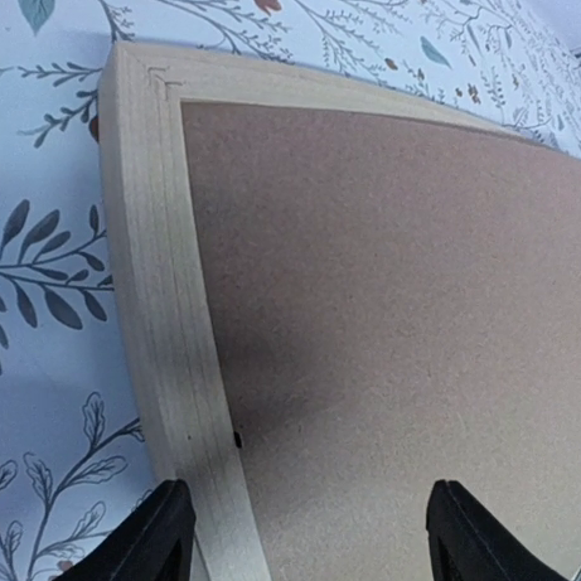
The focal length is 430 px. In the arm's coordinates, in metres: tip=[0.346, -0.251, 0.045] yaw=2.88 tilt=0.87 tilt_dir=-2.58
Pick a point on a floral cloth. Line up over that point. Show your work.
Floral cloth: pixel (29, 463)
Going straight down, the gripper lands at: (261, 482)
Offset right in the picture ≈ -0.061 m
Offset up in the picture ≈ 0.004 m
Picture right, in the arm's axes = (cos(yaw), sin(yaw)) = (cos(2.88), sin(2.88)) = (-0.966, 0.259)
Picture up, in the arm's axes = (-sin(yaw), cos(yaw)) = (-0.259, -0.966)
Move = offset right × picture right + offset up × picture up = -0.061 × (-0.966, 0.259) + 0.004 × (-0.259, -0.966) = (0.058, -0.020) m
New position = tip + move = (0.346, -0.251) + (0.058, -0.020) = (0.404, -0.271) m
Distance to move = √(0.058² + (-0.020)²) = 0.061 m
Already lined up (within 0.02 m)? 0.061 ≥ 0.02, so no
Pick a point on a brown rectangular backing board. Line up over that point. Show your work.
Brown rectangular backing board: pixel (421, 285)
Going straight down, the gripper lands at: (261, 482)
Offset right in the picture ≈ 0.067 m
Offset up in the picture ≈ 0.062 m
Picture right, in the arm's axes = (cos(yaw), sin(yaw)) = (cos(2.88), sin(2.88)) = (-0.966, 0.259)
Picture up, in the arm's axes = (-sin(yaw), cos(yaw)) = (-0.259, -0.966)
Move = offset right × picture right + offset up × picture up = 0.067 × (-0.966, 0.259) + 0.062 × (-0.259, -0.966) = (-0.081, -0.043) m
New position = tip + move = (0.346, -0.251) + (-0.081, -0.043) = (0.265, -0.294) m
Distance to move = √((-0.081)² + (-0.043)²) = 0.092 m
Already lined up (within 0.02 m)? 0.092 ≥ 0.02, so no
